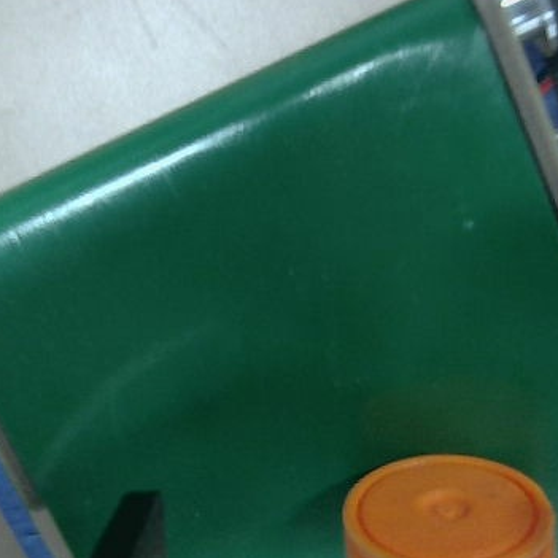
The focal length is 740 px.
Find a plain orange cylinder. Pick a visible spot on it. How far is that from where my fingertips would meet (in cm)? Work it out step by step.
Where the fingertips would meet: pixel (382, 504), depth ≈ 16.0 cm
Plain orange cylinder: pixel (450, 531), depth ≈ 15.6 cm
Ahead = object depth - fingertip depth = 15.6 - 16.0 = -0.4 cm
Right of the fingertips ≈ 1.4 cm
Down from the fingertips ≈ 0.4 cm
Straight-line distance = sqrt(ahead^2 + right^2 + down^2) = sqrt((-0.4)^2 + 1.4^2 + 0.4^2) = 1.5 cm
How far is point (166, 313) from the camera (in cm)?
18.1
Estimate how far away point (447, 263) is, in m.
0.171
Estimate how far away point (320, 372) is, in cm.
18.0
